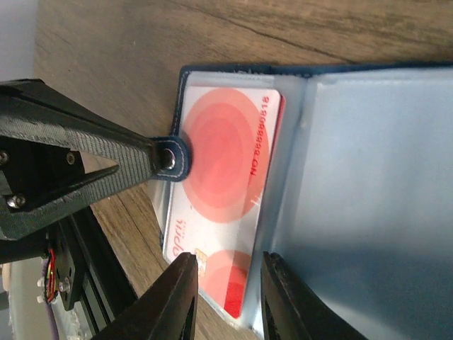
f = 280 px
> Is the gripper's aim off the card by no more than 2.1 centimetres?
no
